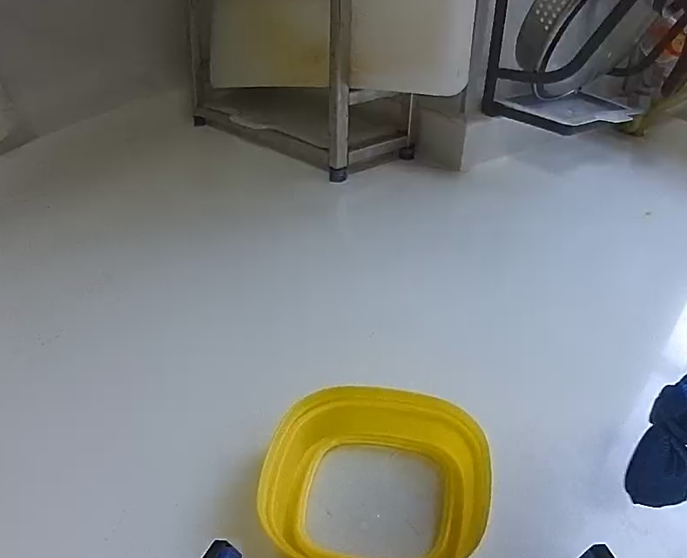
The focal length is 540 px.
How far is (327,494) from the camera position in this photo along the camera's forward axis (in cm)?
17.1

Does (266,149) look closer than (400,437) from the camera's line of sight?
No

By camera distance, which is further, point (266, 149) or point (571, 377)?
point (266, 149)

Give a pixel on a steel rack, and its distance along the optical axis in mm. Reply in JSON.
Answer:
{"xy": [340, 60], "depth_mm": 329}

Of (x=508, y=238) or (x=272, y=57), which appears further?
(x=272, y=57)

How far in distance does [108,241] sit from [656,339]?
1.073 ft

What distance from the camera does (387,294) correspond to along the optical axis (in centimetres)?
26.6

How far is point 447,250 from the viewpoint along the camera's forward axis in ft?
0.993

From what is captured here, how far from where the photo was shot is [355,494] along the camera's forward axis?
170 mm

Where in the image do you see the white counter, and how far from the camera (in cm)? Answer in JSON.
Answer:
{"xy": [61, 349], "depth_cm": 23.8}

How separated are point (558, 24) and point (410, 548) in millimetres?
327

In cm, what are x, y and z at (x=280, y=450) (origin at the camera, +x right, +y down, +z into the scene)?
(-2.1, 5.5, 16.6)

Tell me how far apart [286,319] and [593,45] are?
272 mm

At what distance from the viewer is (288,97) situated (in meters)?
0.435

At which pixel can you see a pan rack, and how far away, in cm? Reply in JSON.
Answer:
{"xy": [629, 3], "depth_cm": 28.1}

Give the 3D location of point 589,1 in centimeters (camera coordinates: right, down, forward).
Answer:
(15.0, -19.5, 29.5)

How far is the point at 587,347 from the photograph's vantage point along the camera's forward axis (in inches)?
9.21

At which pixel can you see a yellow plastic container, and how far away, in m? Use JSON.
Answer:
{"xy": [374, 484], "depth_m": 0.174}

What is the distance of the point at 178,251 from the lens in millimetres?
307

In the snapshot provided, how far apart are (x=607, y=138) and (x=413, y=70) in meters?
0.319

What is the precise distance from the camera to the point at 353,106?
0.395 metres
